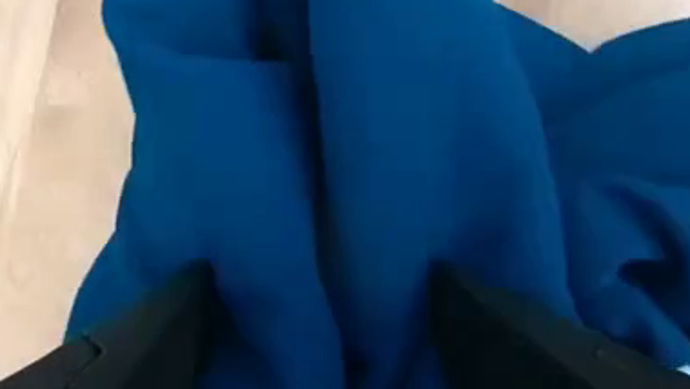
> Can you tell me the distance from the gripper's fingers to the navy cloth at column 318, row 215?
1.3 centimetres away.
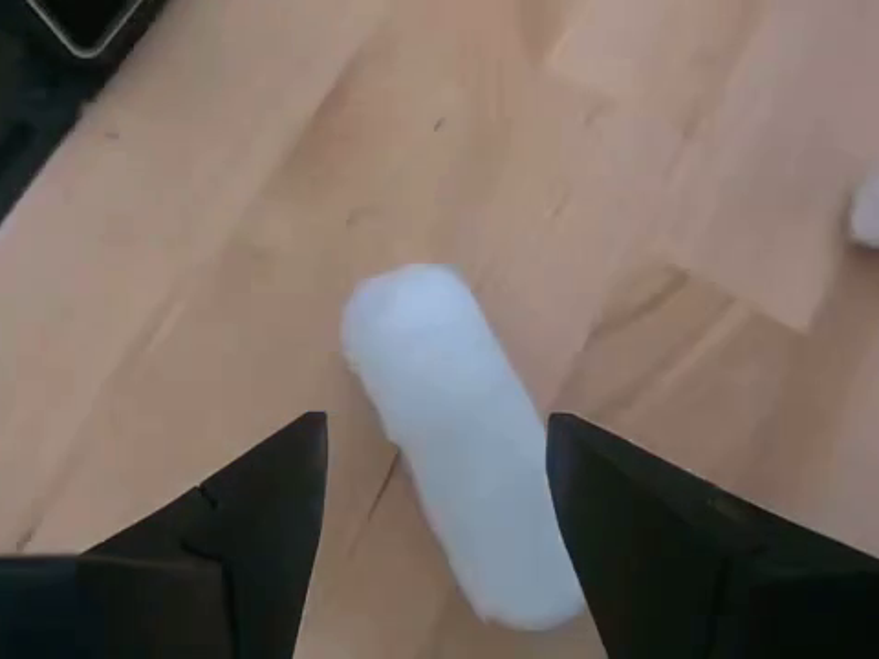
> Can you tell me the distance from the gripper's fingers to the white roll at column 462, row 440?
2.9 centimetres away.
